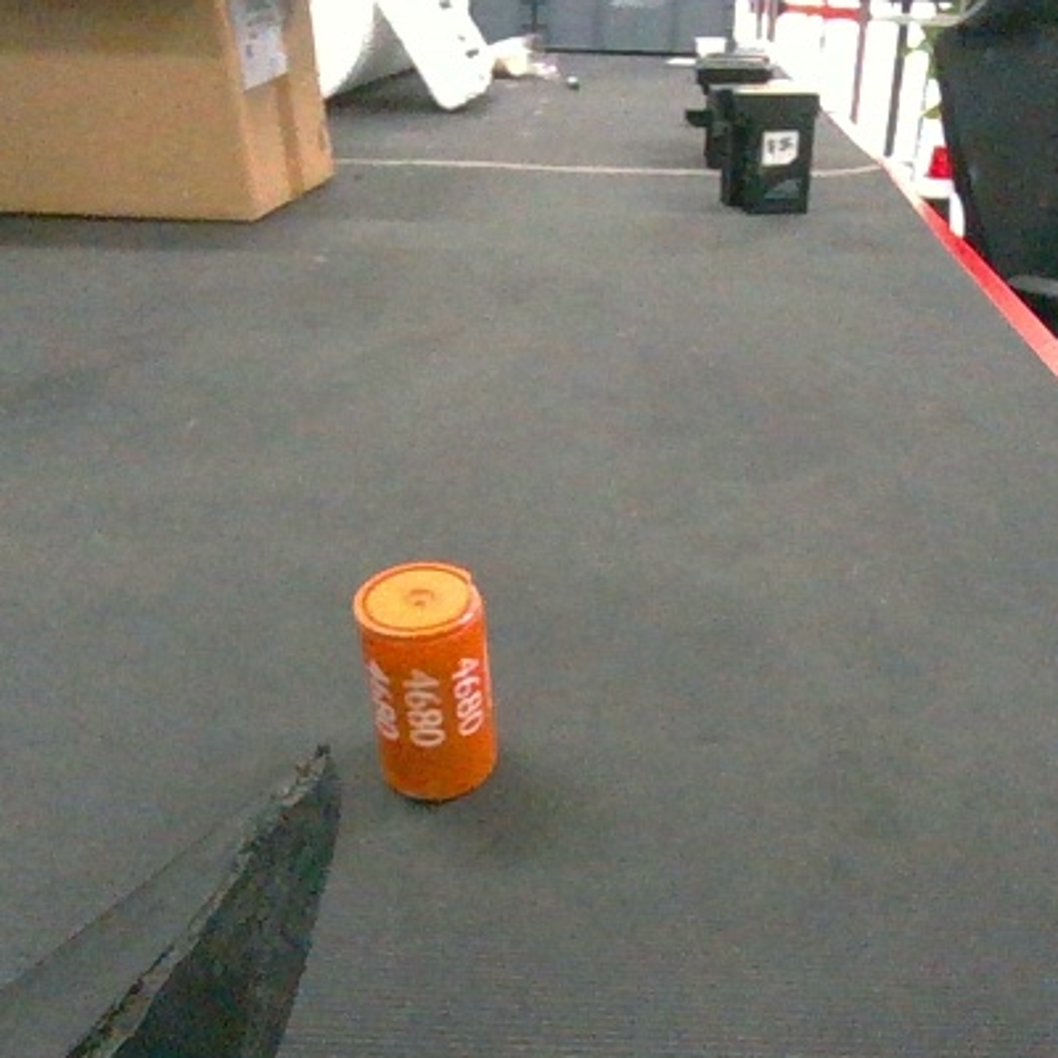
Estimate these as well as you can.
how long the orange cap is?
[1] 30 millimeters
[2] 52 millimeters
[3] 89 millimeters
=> [3] 89 millimeters
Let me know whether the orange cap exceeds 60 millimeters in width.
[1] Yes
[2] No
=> [2] No
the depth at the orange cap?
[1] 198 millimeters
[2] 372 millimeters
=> [2] 372 millimeters
